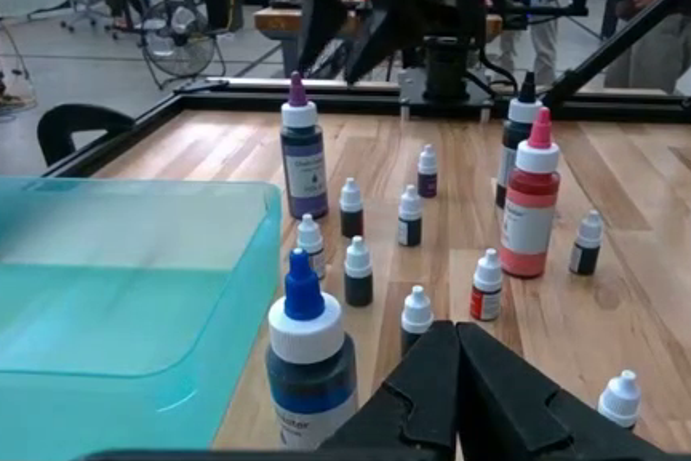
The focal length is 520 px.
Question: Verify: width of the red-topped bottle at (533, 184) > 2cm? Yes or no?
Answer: yes

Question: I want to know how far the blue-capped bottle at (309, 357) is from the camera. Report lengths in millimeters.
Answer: 184mm

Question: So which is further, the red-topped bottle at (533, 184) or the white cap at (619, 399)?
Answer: the red-topped bottle

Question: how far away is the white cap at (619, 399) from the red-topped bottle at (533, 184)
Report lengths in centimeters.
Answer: 15.8cm

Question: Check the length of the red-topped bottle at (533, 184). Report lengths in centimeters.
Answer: 11.8cm

